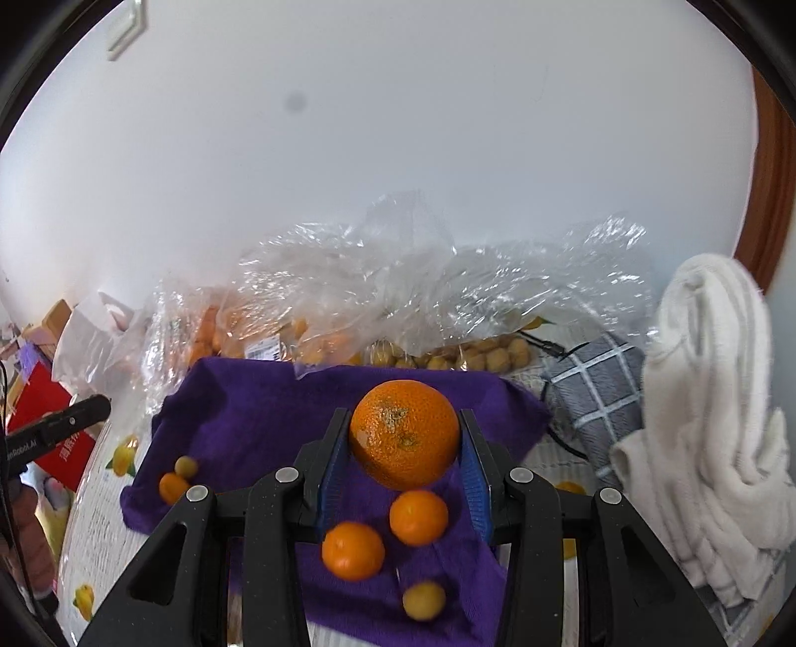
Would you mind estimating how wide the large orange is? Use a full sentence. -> A gripper closing on the large orange needs an opening of about 4.0cm.
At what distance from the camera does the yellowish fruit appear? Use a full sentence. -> Relative to the camera, the yellowish fruit sits at a depth of 13.4cm.
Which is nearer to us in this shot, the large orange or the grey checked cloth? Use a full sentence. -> In the comparison between the large orange and the grey checked cloth, the closer to the camera is the large orange.
